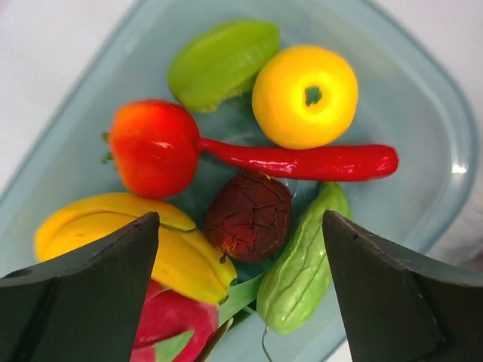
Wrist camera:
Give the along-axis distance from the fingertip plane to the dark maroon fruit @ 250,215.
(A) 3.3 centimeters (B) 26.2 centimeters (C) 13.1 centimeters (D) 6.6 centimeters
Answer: A
